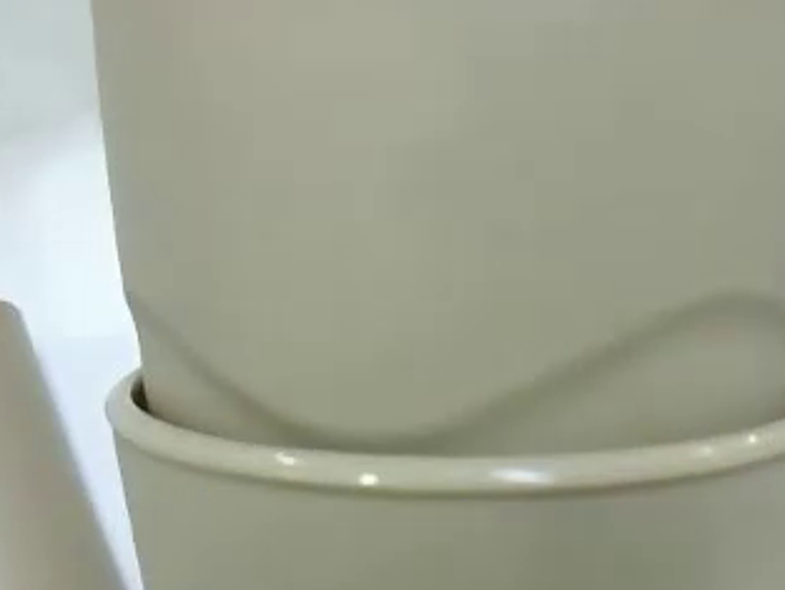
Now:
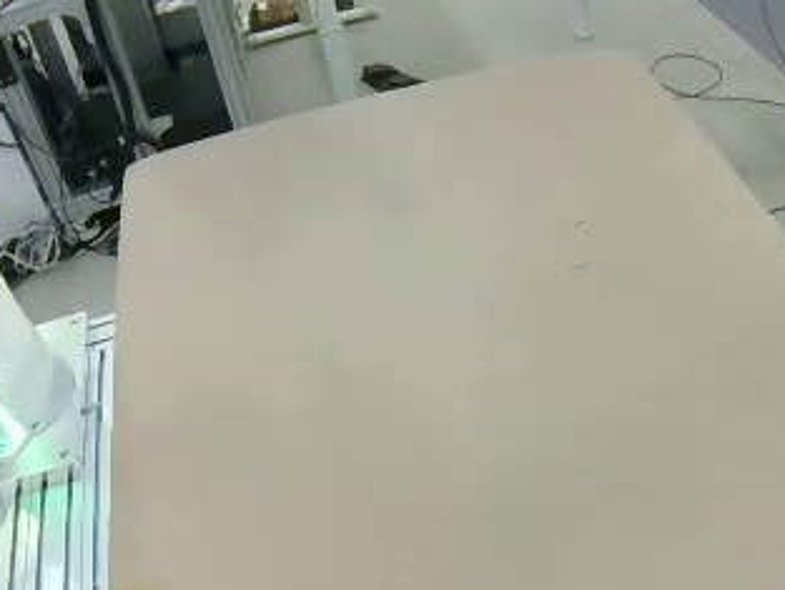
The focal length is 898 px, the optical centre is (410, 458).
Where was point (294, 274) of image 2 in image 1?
hidden
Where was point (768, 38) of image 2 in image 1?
out of view
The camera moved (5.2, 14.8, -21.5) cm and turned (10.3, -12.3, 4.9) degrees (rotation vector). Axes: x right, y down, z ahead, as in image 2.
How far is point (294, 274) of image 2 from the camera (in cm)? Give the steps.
Same point in image 1: hidden, so can't triangulate
Depth: about 78.7 cm
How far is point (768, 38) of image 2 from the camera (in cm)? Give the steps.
Same point in image 1: out of view, so can't triangulate
Depth: about 269.6 cm
